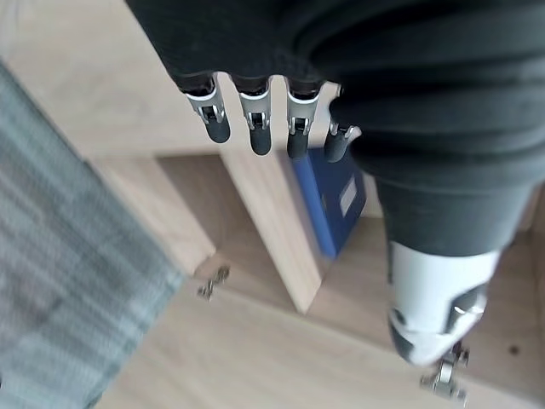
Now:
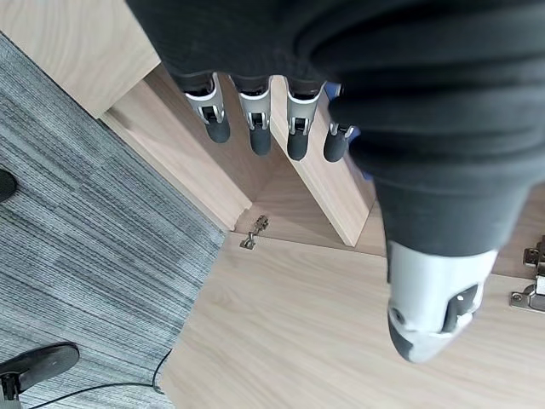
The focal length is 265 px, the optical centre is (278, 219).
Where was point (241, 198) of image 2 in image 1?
[206, 245]
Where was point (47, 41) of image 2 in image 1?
[56, 89]
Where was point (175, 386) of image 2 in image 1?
out of view
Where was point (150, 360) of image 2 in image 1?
[74, 405]
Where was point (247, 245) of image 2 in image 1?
[204, 293]
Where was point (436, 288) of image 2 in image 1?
on the gripper
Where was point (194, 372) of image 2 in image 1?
out of view
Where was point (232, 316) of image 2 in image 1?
[176, 367]
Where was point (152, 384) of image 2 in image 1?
out of view
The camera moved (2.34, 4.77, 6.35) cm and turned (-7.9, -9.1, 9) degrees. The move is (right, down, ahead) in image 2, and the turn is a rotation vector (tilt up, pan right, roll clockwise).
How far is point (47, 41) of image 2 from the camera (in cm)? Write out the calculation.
In image 1: (56, 89)
Lens distortion: small
Without the rotation = (56, 89) rotated by (7.9, 9.1, -9) degrees = (90, 92)
Disparity in y = 92 - 41 = 51 px
Pixels from centre = 92 - 219 = -127 px
Depth = (focal length · move down - pixels from centre · move ahead) / disparity = (265 · 4.77 - (-127) · 6.35) / 51 = (1264.05 - (-806.45)) / 51 = 2070.5 / 51 = 40.6 cm
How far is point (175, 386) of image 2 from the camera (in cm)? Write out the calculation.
In image 1: out of view, so can't triangulate
Estimated depth ≈ 58.2 cm
